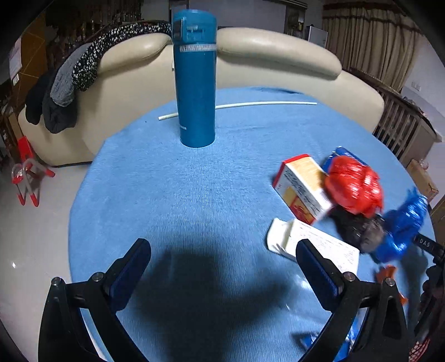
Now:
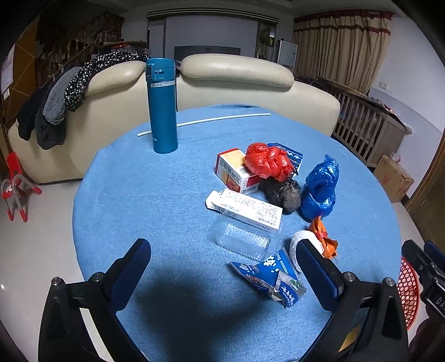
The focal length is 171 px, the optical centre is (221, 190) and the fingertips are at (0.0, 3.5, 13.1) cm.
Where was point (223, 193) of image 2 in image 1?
[292, 228]
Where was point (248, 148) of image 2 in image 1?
[335, 163]
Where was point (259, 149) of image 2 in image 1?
[352, 170]
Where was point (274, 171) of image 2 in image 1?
[364, 205]
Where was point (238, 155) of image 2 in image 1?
[311, 167]
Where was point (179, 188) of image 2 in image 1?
[223, 211]
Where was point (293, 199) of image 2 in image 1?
[377, 243]
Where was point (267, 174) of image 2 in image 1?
[358, 208]
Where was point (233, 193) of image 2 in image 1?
[306, 228]
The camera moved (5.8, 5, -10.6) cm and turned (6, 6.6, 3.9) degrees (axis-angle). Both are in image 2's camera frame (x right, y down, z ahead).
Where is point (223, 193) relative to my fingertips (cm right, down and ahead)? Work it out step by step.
Match in image 1: (292, 228)
Lens distortion: too large to triangulate
Depth by eye: about 27.7 cm
Right of the camera = (x - centre x) * depth / focal length = (223 - 221) * 27.7 / 171 = 0.3 cm
Down from the camera = (y - centre y) * depth / focal length = (193 - 190) * 27.7 / 171 = 0.5 cm
Offset = (right, down, depth) - fingertips = (0.3, 0.5, 27.7) - (0.0, 3.5, 13.1) = (0.3, -3.0, 14.6) cm
Between the fingers? no
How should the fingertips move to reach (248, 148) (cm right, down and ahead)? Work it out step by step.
Match in image 1: (335, 163)
Lens distortion: too large to triangulate
Depth by eye: about 27.1 cm
Right of the camera: about 4.4 cm
Down from the camera: about -6.9 cm
Offset = (right, down, depth) - fingertips = (4.4, -6.9, 27.1) - (0.0, 3.5, 13.1) = (4.4, -10.4, 14.0) cm
Between the fingers? no
